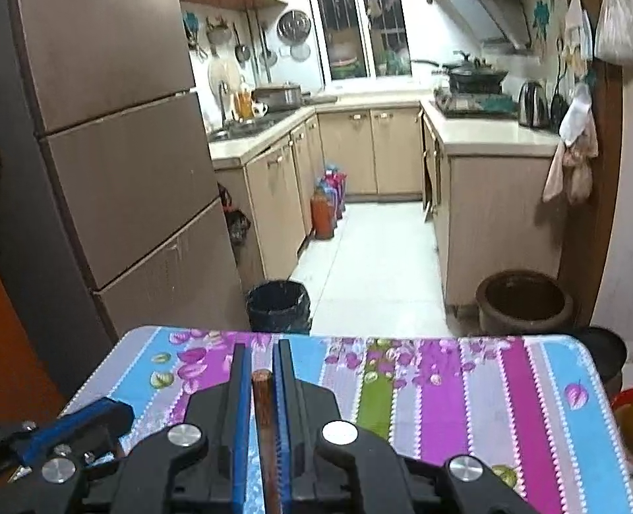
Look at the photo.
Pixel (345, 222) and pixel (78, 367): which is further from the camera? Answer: pixel (345, 222)
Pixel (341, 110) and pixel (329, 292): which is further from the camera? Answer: pixel (341, 110)
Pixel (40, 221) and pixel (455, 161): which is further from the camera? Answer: pixel (455, 161)
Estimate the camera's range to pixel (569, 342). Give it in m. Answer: 0.53 m
